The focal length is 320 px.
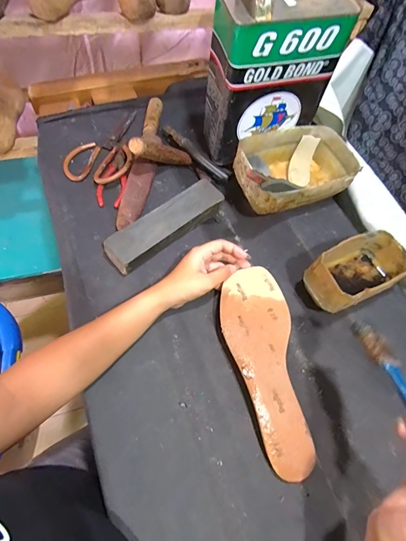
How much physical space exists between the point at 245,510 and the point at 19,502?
23.2 cm

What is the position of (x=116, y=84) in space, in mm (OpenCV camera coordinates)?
(-177, -380, 620)

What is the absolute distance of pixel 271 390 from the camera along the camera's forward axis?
381 mm

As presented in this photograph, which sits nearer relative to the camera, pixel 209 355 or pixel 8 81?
pixel 209 355

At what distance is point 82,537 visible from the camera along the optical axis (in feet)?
0.827

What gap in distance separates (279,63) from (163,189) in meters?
0.252

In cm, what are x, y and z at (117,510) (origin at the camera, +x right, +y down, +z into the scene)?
(-8.8, 24.1, 33.4)

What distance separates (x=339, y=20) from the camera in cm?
38.6

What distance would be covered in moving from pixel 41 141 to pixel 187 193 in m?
0.294

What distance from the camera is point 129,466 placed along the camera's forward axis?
354mm

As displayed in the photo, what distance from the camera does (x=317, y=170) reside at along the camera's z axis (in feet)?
1.903

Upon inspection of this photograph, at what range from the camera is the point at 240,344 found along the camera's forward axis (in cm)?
40.1

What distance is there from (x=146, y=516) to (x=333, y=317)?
33.7cm

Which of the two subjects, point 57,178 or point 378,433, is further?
point 57,178

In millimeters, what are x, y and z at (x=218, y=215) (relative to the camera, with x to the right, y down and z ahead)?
(26, -99, 569)

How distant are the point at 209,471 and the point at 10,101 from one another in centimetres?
68.2

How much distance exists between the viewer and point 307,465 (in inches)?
14.53

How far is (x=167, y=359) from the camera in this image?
1.355ft

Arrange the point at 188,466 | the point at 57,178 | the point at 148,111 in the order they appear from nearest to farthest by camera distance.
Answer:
the point at 188,466, the point at 57,178, the point at 148,111

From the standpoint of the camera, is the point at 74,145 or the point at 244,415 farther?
the point at 74,145

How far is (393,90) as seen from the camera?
61.1 centimetres

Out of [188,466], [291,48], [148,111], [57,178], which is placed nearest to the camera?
[188,466]

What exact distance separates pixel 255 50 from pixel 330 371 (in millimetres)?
434
